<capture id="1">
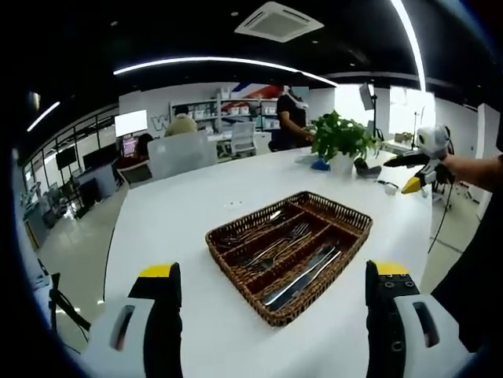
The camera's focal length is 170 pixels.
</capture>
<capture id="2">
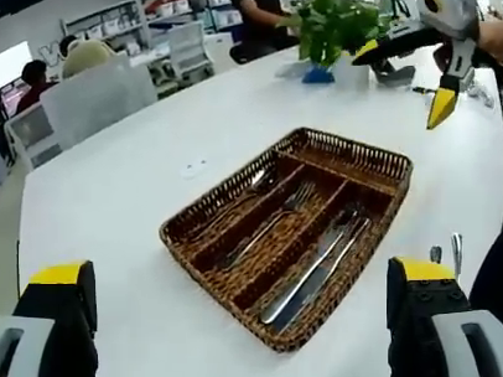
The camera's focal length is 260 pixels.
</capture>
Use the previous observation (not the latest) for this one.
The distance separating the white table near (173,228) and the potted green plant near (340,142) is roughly 30.2 inches.
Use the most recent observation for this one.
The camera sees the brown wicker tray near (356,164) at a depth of 18.4 inches.
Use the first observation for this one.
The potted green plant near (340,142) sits 27.7 inches from the camera.
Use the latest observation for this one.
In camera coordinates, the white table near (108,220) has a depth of 19.1 inches.
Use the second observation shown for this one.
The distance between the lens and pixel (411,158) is 18.0 inches.
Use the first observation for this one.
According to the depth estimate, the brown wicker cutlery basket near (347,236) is 13.7 inches from the camera.
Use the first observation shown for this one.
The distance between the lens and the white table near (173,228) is 17.8 inches.
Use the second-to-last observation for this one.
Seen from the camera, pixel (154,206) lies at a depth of 23.1 inches.
